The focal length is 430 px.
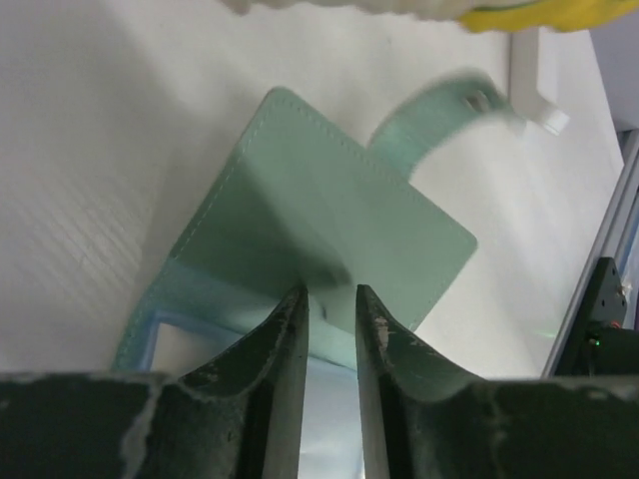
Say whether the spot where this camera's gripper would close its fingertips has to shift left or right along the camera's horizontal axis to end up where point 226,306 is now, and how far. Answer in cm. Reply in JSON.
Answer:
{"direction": "left", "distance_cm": 3.4}

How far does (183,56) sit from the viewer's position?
5.58 inches

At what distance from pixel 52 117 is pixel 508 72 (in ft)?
0.886

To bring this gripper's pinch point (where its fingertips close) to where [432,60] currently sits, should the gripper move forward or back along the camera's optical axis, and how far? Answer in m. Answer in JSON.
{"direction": "forward", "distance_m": 0.079}

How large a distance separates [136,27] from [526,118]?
24.8 centimetres

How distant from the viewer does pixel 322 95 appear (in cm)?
17.9

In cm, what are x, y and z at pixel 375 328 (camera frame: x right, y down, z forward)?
(1.3, 2.1, 10.1)

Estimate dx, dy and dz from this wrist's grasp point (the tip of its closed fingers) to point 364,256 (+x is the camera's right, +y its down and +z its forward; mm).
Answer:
(12, -13, 2)

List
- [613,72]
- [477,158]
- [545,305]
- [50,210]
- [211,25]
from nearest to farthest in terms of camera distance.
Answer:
[50,210], [211,25], [477,158], [545,305], [613,72]

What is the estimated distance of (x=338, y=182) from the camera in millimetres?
141

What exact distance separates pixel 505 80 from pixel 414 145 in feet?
0.528

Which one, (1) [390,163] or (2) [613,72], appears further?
(2) [613,72]

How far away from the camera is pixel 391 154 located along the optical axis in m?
0.158

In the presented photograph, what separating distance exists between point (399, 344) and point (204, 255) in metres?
0.068

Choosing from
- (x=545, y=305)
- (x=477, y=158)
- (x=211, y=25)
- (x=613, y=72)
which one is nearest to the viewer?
(x=211, y=25)

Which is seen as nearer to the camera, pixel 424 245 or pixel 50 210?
pixel 50 210

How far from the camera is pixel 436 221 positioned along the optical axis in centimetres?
16.4

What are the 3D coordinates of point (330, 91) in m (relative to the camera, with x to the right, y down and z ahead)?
(0.005, -0.063, 0.182)

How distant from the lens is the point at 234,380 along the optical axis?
0.073 metres

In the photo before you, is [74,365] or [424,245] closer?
[74,365]

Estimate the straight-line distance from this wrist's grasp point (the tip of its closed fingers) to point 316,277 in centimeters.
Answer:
0.9

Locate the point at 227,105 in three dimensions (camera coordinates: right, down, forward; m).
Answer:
(-0.032, -0.047, 0.151)

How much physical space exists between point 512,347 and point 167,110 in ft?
0.822

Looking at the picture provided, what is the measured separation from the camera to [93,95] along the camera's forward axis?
0.125m

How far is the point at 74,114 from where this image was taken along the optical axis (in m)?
0.122

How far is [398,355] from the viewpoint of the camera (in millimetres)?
84
